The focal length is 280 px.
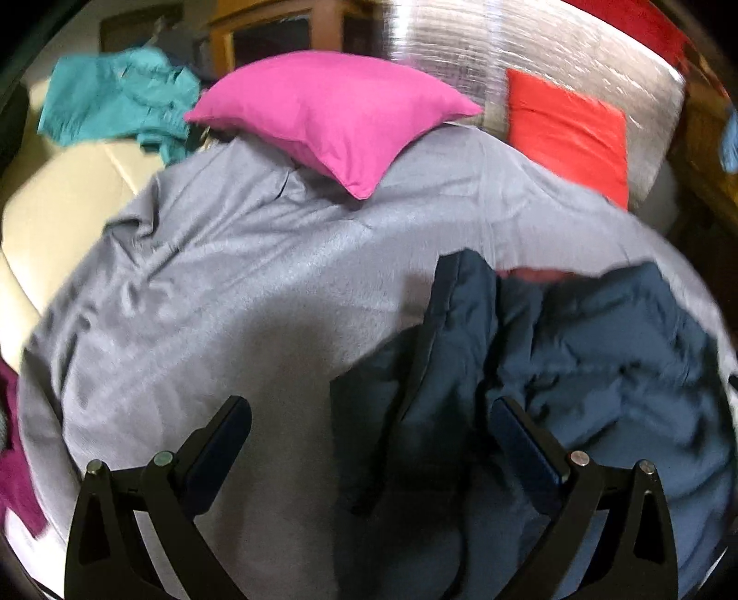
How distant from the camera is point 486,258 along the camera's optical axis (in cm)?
29.0

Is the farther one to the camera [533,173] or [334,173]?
[533,173]

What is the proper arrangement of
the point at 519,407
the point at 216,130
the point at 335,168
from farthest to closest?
the point at 216,130 → the point at 335,168 → the point at 519,407

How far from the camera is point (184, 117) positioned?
1.069ft

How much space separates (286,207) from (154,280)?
7.91 inches

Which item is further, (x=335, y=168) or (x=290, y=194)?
(x=290, y=194)

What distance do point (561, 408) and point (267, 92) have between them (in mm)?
451

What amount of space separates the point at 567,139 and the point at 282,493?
860mm

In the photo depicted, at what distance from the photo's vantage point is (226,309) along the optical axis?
0.234 metres

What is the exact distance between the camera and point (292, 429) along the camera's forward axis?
0.173 m

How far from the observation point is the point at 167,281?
0.898 ft

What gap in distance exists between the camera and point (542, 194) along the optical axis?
1.307 ft

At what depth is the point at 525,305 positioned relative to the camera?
0.161 metres

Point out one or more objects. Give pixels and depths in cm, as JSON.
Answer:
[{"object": "grey bed cover", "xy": [207, 277], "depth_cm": 27.1}, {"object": "dark blue crumpled cloth", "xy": [576, 351], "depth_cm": 13.5}]

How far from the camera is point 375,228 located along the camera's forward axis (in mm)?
304

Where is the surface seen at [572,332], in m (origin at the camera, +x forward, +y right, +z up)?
(0.137, 0.122, -0.009)

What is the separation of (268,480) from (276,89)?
430mm

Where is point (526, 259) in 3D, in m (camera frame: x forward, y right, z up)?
(0.292, 0.186, 0.067)
